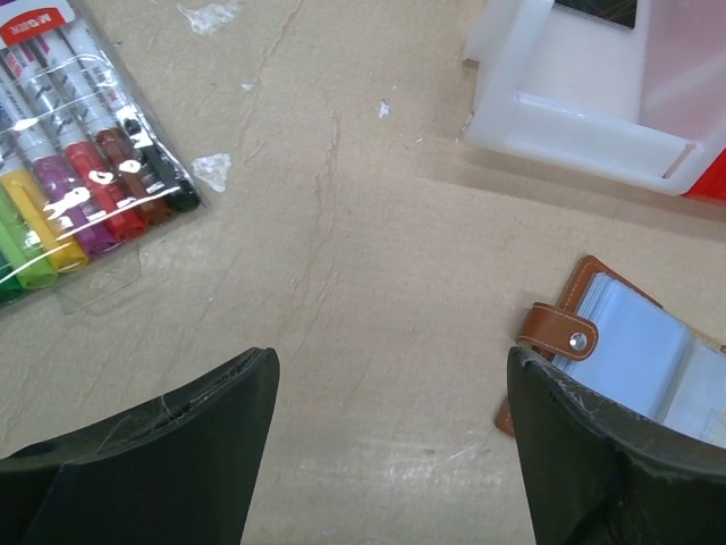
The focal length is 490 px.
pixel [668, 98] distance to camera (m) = 0.24
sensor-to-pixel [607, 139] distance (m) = 0.21
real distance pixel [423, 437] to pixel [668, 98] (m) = 0.22
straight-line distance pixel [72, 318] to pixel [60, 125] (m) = 0.08
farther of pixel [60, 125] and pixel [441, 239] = pixel [441, 239]
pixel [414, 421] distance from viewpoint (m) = 0.23
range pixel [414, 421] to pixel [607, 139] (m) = 0.16
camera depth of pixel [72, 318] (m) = 0.21
